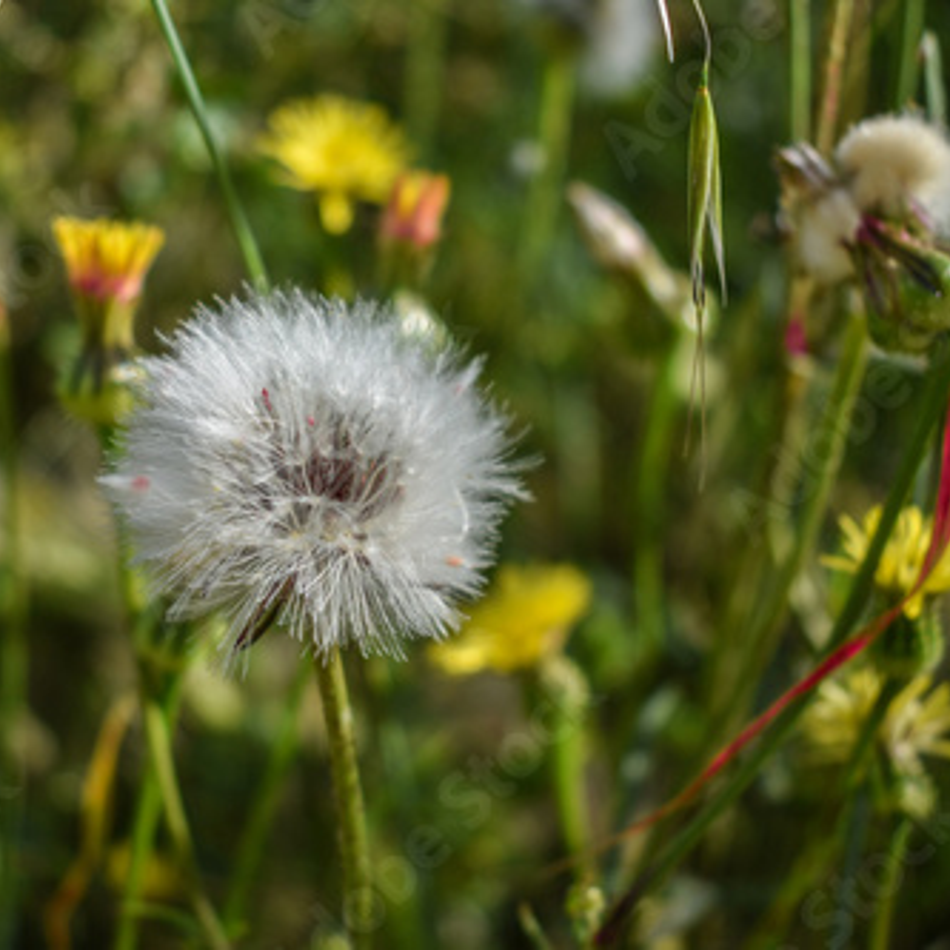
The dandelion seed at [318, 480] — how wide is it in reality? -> 1.3 inches.
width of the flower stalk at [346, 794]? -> 0.1 inches.
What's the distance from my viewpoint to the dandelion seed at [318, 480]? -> 7.0 inches.
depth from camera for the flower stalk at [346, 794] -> 7.2 inches.
